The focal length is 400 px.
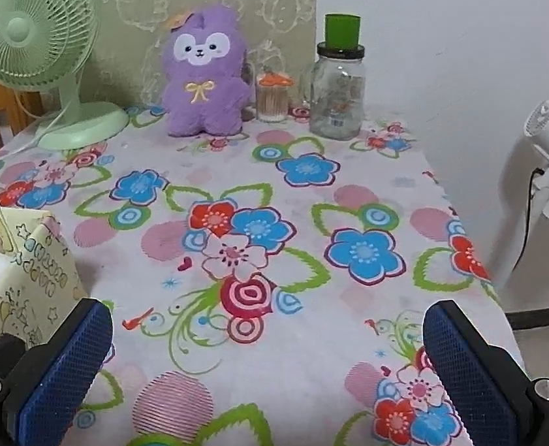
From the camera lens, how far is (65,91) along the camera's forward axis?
587 millimetres

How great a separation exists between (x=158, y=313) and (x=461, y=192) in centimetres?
73.4

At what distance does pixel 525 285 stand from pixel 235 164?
3.236 feet

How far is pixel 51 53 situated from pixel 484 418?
0.601m

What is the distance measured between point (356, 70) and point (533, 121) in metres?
0.368

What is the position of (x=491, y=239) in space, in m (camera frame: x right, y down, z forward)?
(0.545, 0.049, 0.910)

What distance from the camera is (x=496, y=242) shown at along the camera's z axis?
3.004ft

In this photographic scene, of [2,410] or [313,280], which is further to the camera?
[313,280]

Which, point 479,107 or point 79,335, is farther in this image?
point 479,107

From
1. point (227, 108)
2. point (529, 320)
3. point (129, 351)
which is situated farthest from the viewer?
point (529, 320)

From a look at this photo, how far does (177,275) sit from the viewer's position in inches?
14.61

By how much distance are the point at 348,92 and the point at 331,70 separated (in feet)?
0.138

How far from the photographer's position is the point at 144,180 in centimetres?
50.7

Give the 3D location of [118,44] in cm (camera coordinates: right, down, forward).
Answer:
(-29.4, -33.3, 66.3)

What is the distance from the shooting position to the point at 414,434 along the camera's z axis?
0.242m

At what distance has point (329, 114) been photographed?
1.941ft

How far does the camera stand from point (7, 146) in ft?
1.969

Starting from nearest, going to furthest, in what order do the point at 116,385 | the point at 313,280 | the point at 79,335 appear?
the point at 79,335 → the point at 116,385 → the point at 313,280

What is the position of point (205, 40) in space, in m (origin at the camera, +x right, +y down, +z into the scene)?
(-0.110, -0.289, 0.589)

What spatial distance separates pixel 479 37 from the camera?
63.2 centimetres

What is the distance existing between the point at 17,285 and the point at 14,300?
0.011 meters

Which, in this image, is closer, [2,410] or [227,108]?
[2,410]

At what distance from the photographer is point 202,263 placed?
383mm
